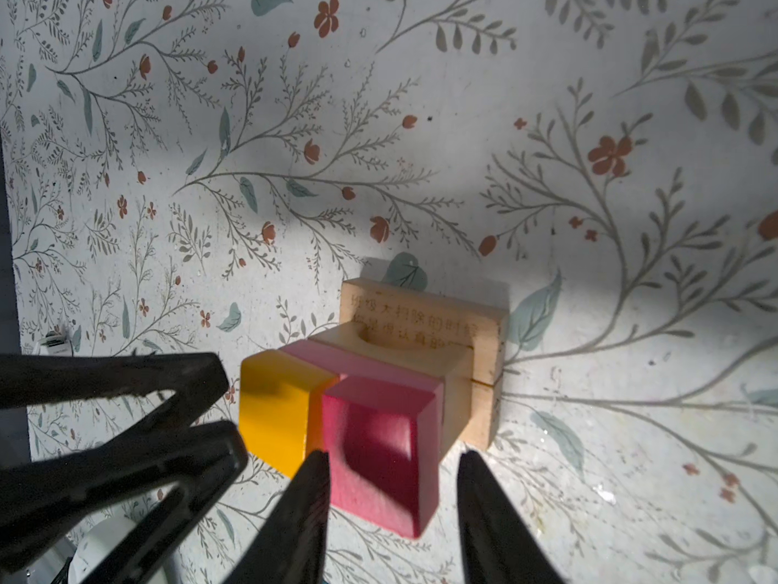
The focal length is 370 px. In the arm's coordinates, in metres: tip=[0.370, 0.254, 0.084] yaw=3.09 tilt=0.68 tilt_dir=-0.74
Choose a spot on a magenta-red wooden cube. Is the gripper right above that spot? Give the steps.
Magenta-red wooden cube: at (382, 452)
Where the gripper would land: (390, 471)
Gap right in the picture ≈ -0.002 m
Gap up in the picture ≈ 0.005 m
Picture right, in the arm's axes = (cos(yaw), sin(yaw)) = (cos(3.09), sin(3.09)) = (-0.999, 0.052)
Picture up, in the arm's axes = (-sin(yaw), cos(yaw)) = (-0.052, -0.999)
Move = gap right × picture right + gap up × picture up = -0.002 × (-0.999, 0.052) + 0.005 × (-0.052, -0.999) = (0.002, -0.005) m
Target = tip + move = (0.370, 0.254) + (0.002, -0.005) = (0.372, 0.249) m
Distance to move = √(0.002² + (-0.005)²) = 0.005 m
Lined up (within 0.02 m)? 0.005 < 0.02, so yes
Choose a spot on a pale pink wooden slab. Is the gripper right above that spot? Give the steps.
Pale pink wooden slab: at (360, 365)
Where the gripper would land: (390, 471)
Gap right in the picture ≈ -0.024 m
Gap up in the picture ≈ 0.017 m
Picture right, in the arm's axes = (cos(yaw), sin(yaw)) = (cos(3.09), sin(3.09)) = (-0.999, 0.052)
Picture up, in the arm's axes = (-sin(yaw), cos(yaw)) = (-0.052, -0.999)
Move = gap right × picture right + gap up × picture up = -0.024 × (-0.999, 0.052) + 0.017 × (-0.052, -0.999) = (0.023, -0.018) m
Target = tip + move = (0.370, 0.254) + (0.023, -0.018) = (0.393, 0.236) m
Distance to move = √(0.023² + (-0.018)²) = 0.029 m
Lined up (within 0.02 m)? 0.029 ≥ 0.02, so no
